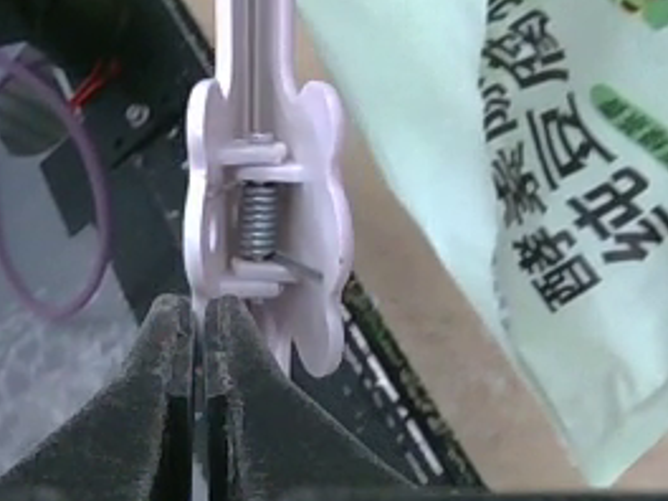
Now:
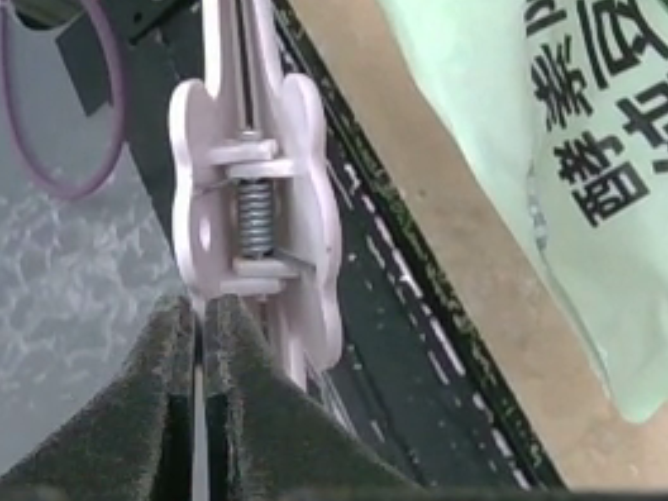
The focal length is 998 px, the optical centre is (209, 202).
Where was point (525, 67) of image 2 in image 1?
[485, 168]
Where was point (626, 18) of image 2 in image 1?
[571, 127]
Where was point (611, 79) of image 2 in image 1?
[560, 181]
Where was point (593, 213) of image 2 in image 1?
[552, 300]
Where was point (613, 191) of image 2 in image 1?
[568, 280]
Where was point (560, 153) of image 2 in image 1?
[519, 246]
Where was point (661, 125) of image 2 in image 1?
[607, 220]
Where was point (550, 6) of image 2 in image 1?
[503, 117]
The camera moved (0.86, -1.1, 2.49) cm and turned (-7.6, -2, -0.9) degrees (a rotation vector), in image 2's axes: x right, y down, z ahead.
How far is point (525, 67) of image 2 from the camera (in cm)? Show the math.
In image 1: (485, 168)
Lens distortion: small
With the camera's turn undone = (485, 168) rotated by (7.6, 2, 0.9) degrees = (528, 38)
Disparity in y = 38 - 67 = -29 px
Pixels from centre = 38 - 202 = -164 px
Depth = (focal length * move down - pixels from centre * move ahead) / disparity = (998 * (-1.1) - (-164) * 2.49) / (-29) = (-1097.8 - (-408.36)) / (-29) = -689.44 / (-29) = 23.8 cm
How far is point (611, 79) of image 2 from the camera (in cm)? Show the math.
In image 1: (560, 181)
Lens distortion: small
With the camera's turn undone = (560, 181) rotated by (7.6, 2, 0.9) degrees = (605, 52)
Disparity in y = 52 - 79 = -27 px
Pixels from centre = 52 - 202 = -150 px
Depth = (focal length * move down - pixels from centre * move ahead) / disparity = (998 * (-1.1) - (-150) * 2.49) / (-27) = (-1097.8 - (-373.5)) / (-27) = -724.3 / (-27) = 26.8 cm
